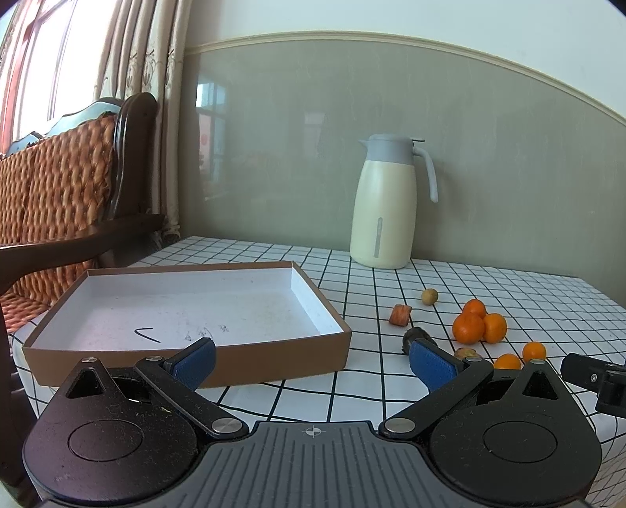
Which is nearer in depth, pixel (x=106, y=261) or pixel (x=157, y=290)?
pixel (x=157, y=290)
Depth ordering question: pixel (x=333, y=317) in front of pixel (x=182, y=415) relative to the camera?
nope
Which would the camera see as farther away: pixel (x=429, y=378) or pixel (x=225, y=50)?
pixel (x=225, y=50)
